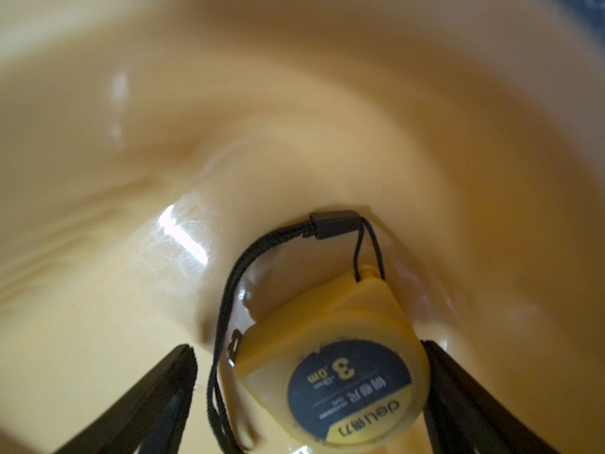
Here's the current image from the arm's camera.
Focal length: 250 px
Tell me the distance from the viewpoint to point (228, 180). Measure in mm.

85 mm

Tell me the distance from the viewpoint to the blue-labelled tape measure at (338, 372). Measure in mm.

81 mm

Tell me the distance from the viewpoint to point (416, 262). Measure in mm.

98 mm

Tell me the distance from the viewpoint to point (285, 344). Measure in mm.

81 mm

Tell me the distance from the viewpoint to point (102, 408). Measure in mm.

120 mm

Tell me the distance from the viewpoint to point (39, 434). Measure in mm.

124 mm

